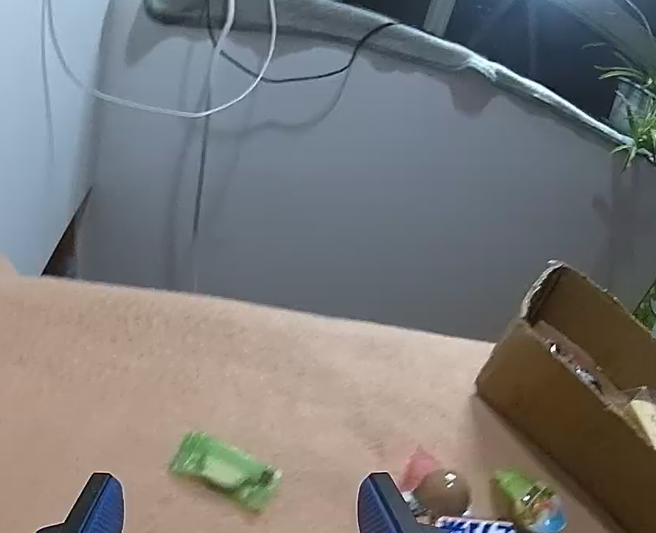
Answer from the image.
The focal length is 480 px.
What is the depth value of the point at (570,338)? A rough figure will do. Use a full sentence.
In camera coordinates, the point at (570,338) has a depth of 401 millimetres.
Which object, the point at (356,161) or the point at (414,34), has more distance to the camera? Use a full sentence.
When the point at (356,161) and the point at (414,34) are compared by camera distance, the farther is the point at (356,161).
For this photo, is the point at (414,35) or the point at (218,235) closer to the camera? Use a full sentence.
Weighing the point at (414,35) against the point at (218,235) for camera distance, the nearer is the point at (414,35).
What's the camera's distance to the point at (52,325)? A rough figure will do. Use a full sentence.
The point at (52,325) lies at roughly 228 millimetres from the camera.
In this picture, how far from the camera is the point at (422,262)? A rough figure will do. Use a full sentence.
The depth of the point at (422,262) is 789 millimetres.
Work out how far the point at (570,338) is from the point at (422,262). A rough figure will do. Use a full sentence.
As the crow flies, the point at (570,338) to the point at (422,262) is 399 millimetres.
